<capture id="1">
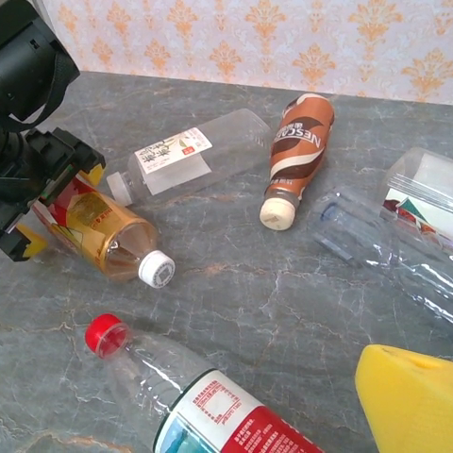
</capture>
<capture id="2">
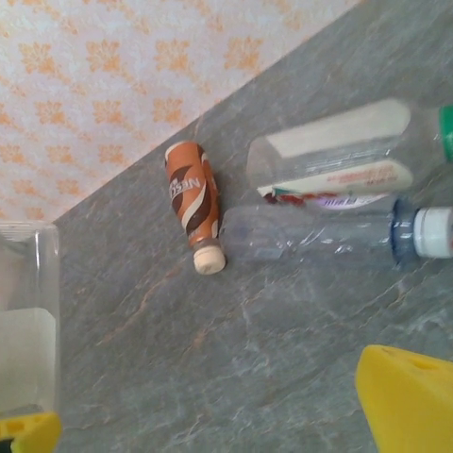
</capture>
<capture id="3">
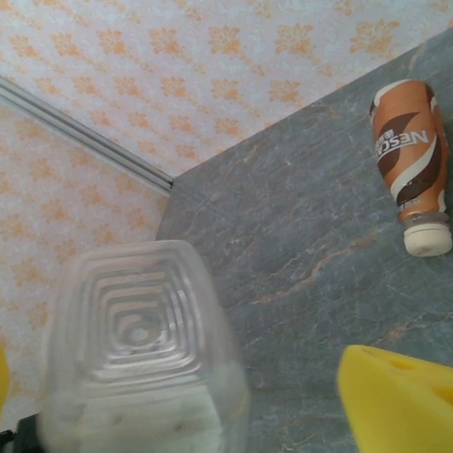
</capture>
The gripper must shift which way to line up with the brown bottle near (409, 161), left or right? Right.
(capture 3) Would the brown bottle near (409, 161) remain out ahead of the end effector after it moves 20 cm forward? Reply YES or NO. YES.
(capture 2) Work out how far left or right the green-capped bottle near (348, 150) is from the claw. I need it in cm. 13.5 cm to the right.
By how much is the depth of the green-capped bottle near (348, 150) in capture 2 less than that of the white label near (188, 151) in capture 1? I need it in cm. 13.0 cm.
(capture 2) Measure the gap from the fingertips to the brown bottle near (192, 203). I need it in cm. About 32.3 cm.
